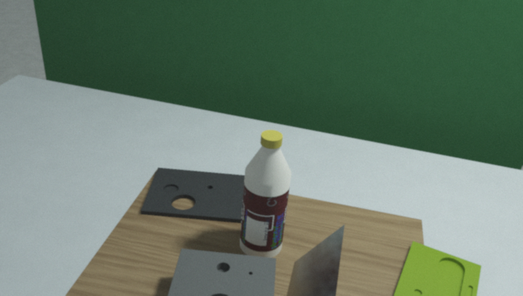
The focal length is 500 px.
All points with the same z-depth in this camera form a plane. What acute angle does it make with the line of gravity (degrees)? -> 32 degrees
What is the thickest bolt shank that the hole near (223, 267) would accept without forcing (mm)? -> 18 mm
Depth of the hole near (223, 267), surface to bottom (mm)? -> 12 mm
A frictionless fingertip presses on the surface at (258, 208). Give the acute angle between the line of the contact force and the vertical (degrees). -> 90 degrees
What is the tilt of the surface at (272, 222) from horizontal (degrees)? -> 90 degrees
